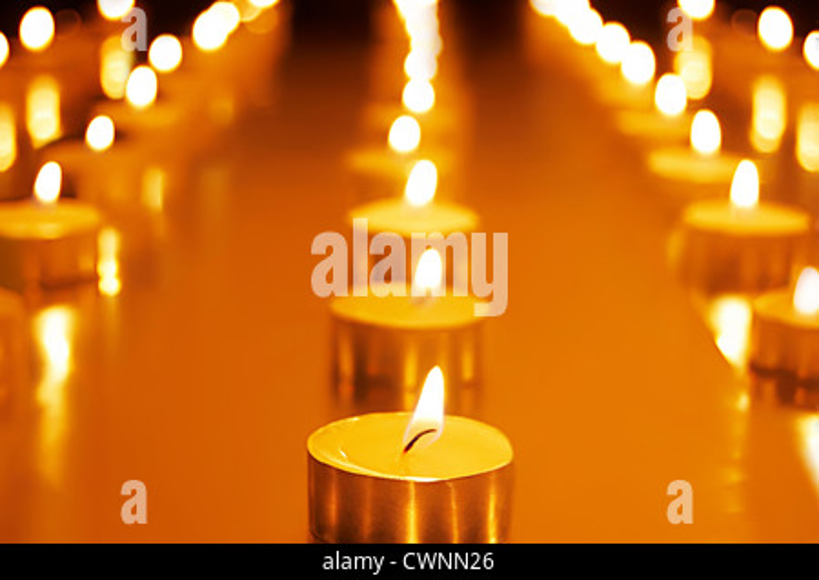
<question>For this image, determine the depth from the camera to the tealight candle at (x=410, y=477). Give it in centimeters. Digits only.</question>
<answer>40.4</answer>
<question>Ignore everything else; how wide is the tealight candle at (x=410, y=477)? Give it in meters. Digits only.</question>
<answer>0.038</answer>
